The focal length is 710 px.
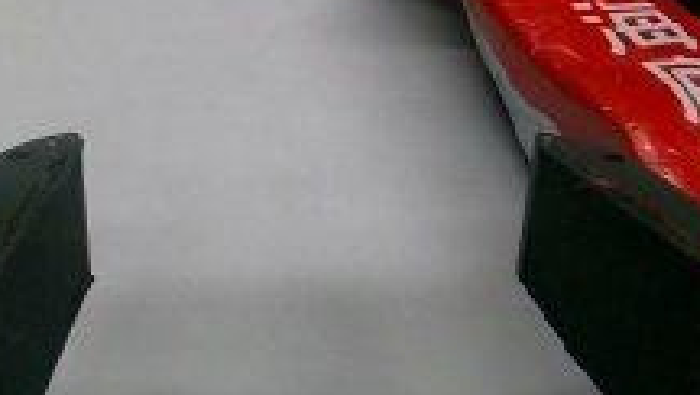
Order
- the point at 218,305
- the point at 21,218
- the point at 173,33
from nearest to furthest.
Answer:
the point at 21,218, the point at 218,305, the point at 173,33

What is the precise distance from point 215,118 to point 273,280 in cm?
4.4

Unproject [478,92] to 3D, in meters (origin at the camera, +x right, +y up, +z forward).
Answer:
(0.030, 0.025, 0.173)

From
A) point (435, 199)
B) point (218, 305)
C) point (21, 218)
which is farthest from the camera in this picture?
point (435, 199)

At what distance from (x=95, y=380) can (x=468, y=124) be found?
0.098 m

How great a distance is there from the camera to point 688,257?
0.074m

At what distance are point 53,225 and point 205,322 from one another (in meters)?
0.052

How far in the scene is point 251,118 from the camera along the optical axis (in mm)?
160

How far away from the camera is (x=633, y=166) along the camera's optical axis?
0.300 feet

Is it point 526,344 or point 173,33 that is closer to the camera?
point 526,344

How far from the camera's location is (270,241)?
140mm

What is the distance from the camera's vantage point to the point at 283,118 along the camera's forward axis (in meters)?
0.161

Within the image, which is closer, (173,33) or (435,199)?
(435,199)

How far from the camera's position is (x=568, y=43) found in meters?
0.136

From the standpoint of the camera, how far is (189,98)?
0.528ft

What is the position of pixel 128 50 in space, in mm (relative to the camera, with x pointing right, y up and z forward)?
(-55, 37, 168)

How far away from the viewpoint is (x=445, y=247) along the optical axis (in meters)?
0.145

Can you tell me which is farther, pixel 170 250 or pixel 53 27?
pixel 53 27

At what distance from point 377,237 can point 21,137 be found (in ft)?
0.266

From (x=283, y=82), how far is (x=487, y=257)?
62mm

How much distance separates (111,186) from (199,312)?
1.38 inches

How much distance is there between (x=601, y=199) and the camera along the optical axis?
0.085m

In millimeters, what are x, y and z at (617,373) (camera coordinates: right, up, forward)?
(29, -19, 84)
